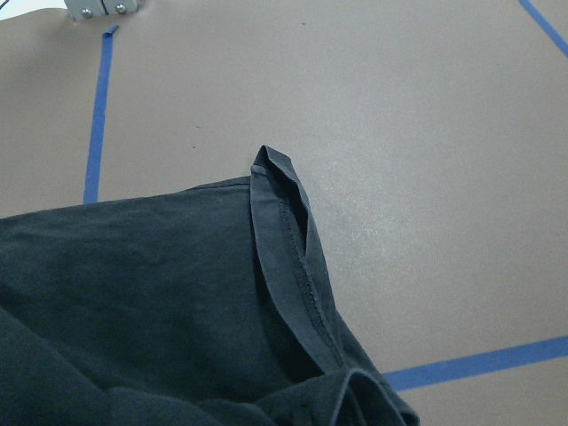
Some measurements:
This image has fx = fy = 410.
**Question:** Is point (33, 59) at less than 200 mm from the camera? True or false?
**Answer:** False

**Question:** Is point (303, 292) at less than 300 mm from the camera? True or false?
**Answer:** True

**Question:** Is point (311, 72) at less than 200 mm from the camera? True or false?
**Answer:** False

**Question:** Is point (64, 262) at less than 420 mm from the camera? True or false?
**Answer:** True

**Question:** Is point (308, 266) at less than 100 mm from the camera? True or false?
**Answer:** False

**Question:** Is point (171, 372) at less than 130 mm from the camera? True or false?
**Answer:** False

